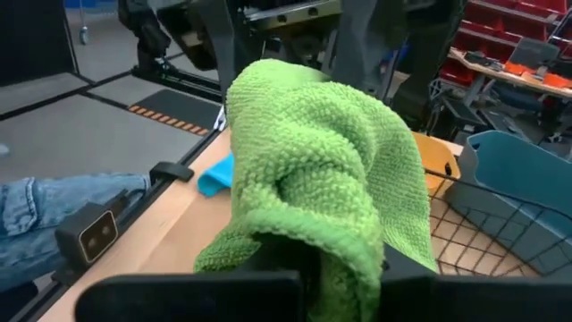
Distance (the green towel at pixel (313, 199), the spot at pixel (285, 138))	1.7 centimetres
the spot at pixel (91, 21) ↔ the spot at pixel (290, 49) distance	371.8 centimetres
measured depth of the green towel at pixel (313, 199)	7.1 centimetres
